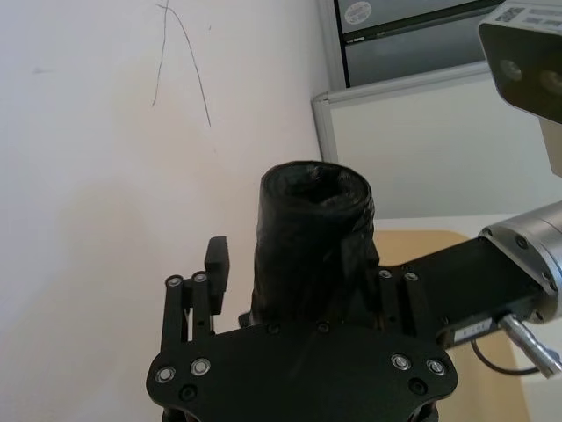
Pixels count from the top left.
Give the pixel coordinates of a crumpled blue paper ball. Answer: crumpled blue paper ball not visible
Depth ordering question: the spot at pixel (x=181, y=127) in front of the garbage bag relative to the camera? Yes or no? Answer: no
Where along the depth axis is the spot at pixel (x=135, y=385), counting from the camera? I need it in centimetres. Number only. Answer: 23.3
